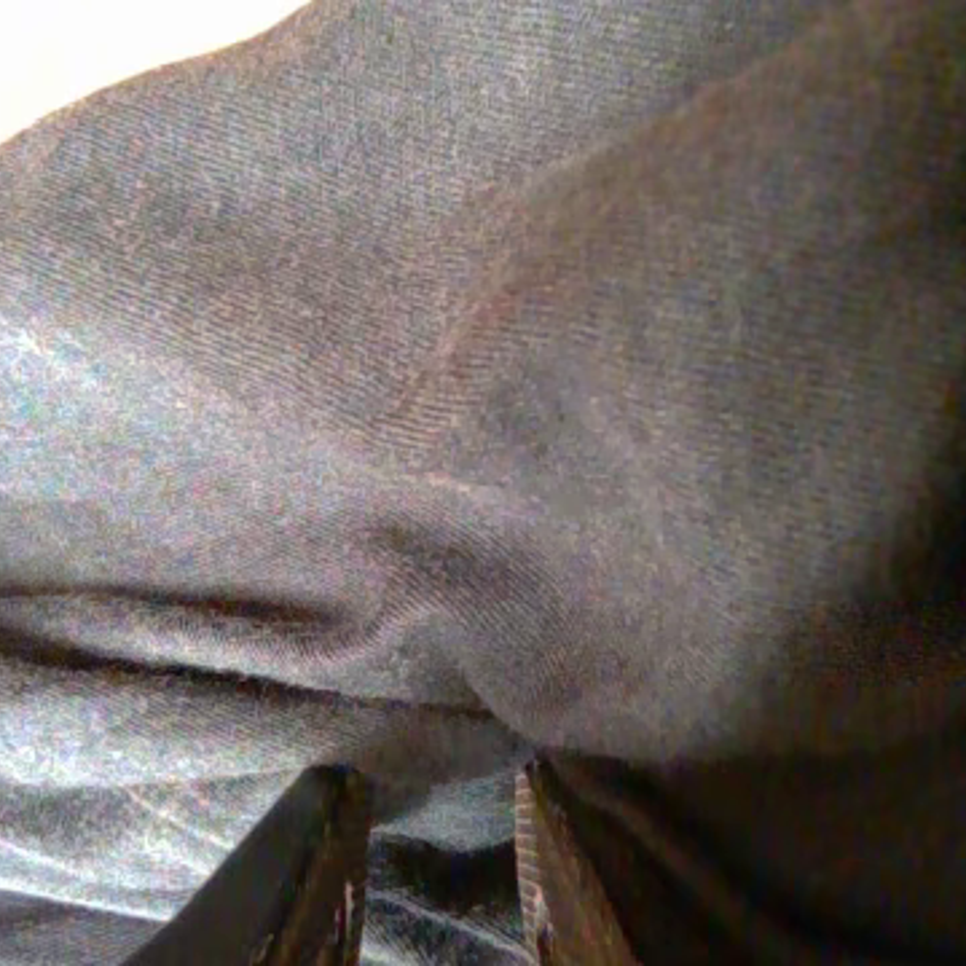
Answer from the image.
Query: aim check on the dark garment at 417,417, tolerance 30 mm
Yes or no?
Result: no
